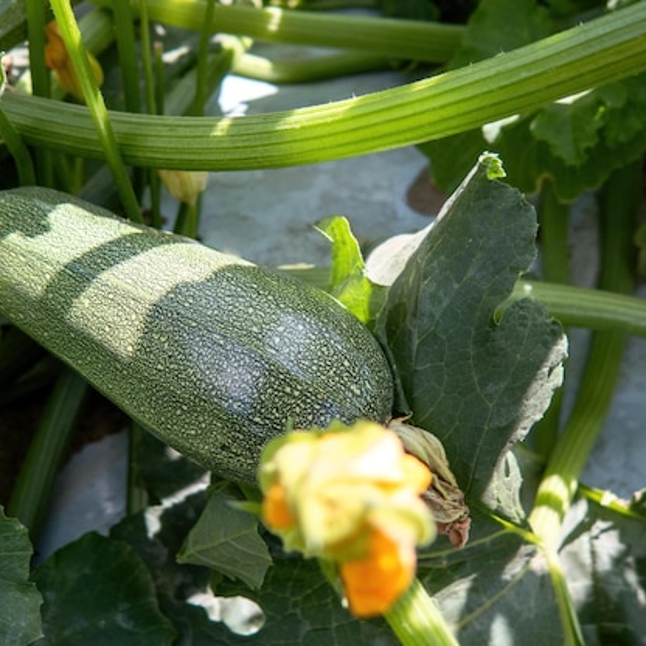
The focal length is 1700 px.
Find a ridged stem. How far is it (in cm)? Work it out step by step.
Pixel: (593, 367)
Opposite edges: (550, 550), (637, 165)
Span in pixels = √((637 − 550)² + (550 − 165)²) = 395 px
Real span ≈ 21.2 cm
Distance = focal length × real span / span in pixels = 1700 × 21.2 / 395 = 91.2 cm
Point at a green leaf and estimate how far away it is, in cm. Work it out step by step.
Pixel: (466, 334)
Opposite edges: (475, 166), (488, 505)
Span in pixels = √((488 − 475)² + (505 − 166)²) = 339 px
Real span ≈ 15.0 cm
Distance = focal length × real span / span in pixels = 1700 × 15.0 / 339 = 75.2 cm
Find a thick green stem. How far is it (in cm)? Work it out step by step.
Pixel: (553, 272)
Opposite edges: (544, 455), (553, 182)
Span in pixels = √((553 − 544)² + (455 − 182)²) = 273 px
Real span ≈ 15.6 cm
Distance = focal length × real span / span in pixels = 1700 × 15.6 / 273 = 97.1 cm
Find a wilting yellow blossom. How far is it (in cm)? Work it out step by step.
Pixel: (350, 507)
Opposite edges: (292, 432), (410, 583)
Span in pixels = √((410 − 292)² + (583 − 432)²) = 192 px
Real span ≈ 6.3 cm
Distance = focal length × real span / span in pixels = 1700 × 6.3 / 192 = 55.8 cm
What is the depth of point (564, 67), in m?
0.79
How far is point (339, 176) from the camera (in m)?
1.03
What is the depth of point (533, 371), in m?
0.74
